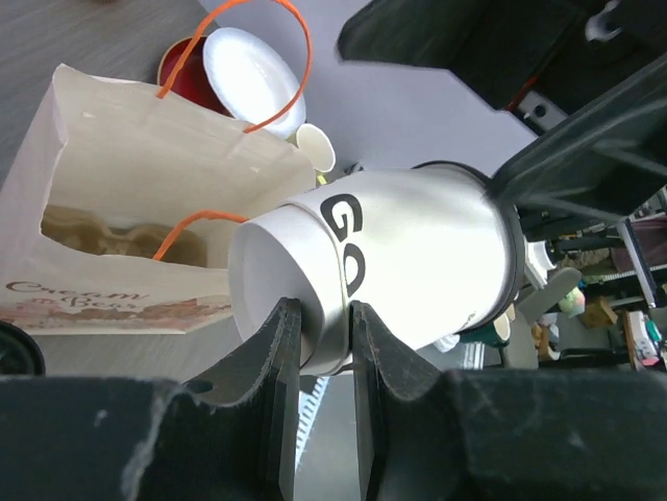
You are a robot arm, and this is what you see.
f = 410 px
- Looking at this photo, is the spot at x=588, y=373 farther from the camera than the spot at x=559, y=170?
- No
- Looking at this photo, is the spot at x=423, y=55 farther from the camera than the spot at x=20, y=121?
- No
- Looking at this photo, is the spot at x=290, y=341 farther from the camera than the spot at x=130, y=203?
- No
- Could you estimate how far the spot at x=620, y=293 is from the camera in centimeters? Reply in plain English.
- That's 440.1cm.
- distance from the spot at x=290, y=341 to the spot at x=423, y=55 in centimeters? Reply in plain English.
- approx 15.2cm
- Measure the straight-line distance from the spot at x=130, y=203 to the spot at x=559, y=170. [centimeters] Reply in plain English.
- 40.2cm
